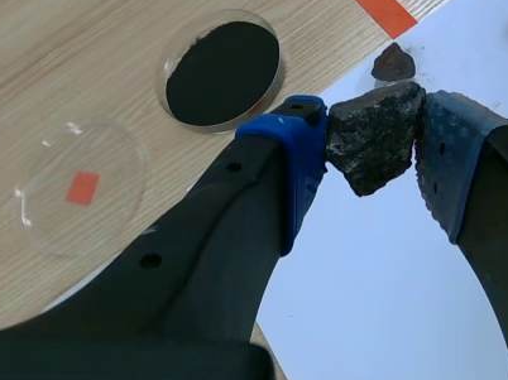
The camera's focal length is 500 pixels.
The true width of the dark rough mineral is 1 inch.
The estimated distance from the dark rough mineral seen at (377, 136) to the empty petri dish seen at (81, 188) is 10 inches.
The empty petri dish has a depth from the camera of 13 inches.
